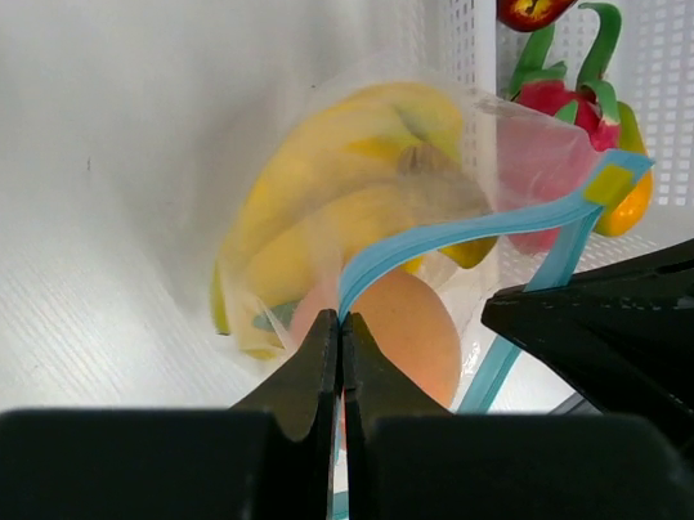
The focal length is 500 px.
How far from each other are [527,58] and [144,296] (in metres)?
0.33

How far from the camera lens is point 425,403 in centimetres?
8.2

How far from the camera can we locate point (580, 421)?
3.3cm

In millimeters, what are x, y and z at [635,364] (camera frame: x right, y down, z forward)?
(97, 35, 166)

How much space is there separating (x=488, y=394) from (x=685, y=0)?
38.4cm

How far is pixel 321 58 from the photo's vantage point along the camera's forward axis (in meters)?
0.34

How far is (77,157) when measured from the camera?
0.30 meters

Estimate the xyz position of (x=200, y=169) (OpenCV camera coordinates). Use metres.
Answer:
(-0.095, -0.059, 0.326)

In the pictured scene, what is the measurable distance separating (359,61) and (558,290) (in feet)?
0.79

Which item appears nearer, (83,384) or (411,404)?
(411,404)

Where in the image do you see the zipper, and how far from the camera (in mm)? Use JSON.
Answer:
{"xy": [452, 234], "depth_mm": 157}

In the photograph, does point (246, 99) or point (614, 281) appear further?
point (246, 99)

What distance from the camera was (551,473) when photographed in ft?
0.10

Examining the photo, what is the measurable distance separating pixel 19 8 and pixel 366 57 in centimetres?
21.0

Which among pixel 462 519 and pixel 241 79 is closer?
pixel 462 519

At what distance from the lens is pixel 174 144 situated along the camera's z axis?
12.47 inches

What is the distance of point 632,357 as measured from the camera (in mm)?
166

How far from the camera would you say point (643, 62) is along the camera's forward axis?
0.43 metres
